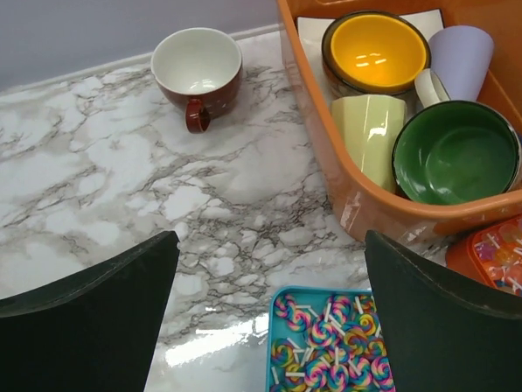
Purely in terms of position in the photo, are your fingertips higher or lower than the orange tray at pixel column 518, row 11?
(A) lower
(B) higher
(A)
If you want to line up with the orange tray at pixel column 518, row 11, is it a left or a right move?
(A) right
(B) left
(A)
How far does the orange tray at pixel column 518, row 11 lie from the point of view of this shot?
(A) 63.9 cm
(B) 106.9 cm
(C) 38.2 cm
(C)
